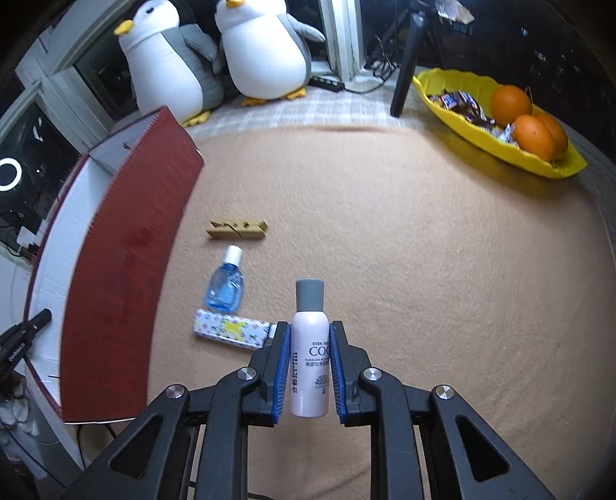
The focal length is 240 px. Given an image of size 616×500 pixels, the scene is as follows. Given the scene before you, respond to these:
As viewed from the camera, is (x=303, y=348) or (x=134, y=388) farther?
(x=134, y=388)

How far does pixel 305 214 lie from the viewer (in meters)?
0.213

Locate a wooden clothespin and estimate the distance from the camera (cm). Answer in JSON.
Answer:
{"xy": [236, 229], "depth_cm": 20.6}

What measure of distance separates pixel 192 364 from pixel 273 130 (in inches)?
11.24

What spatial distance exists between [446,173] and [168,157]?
295mm

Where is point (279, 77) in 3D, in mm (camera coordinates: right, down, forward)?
(-42, -271, 258)

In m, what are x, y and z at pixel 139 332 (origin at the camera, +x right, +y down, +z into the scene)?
(-0.158, 0.061, 0.175)

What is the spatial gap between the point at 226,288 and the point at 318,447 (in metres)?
0.147

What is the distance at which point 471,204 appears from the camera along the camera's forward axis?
191 mm

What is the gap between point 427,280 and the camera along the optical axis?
17.4 centimetres

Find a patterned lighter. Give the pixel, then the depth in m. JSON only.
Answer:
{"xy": [231, 329], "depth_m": 0.173}

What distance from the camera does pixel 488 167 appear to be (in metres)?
0.204

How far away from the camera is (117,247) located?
0.151 meters

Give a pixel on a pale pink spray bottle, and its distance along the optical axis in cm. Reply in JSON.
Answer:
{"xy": [310, 350], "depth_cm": 10.5}

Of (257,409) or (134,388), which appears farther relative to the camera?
(134,388)

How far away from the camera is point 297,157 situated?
24.3cm

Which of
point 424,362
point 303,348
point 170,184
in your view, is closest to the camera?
point 303,348

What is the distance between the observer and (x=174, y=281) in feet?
0.688

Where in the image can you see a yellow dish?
[497, 127]

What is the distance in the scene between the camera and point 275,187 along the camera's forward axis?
0.758 feet

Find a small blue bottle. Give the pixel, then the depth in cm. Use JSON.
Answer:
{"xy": [226, 281], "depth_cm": 18.9}

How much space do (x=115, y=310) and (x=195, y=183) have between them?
0.177m
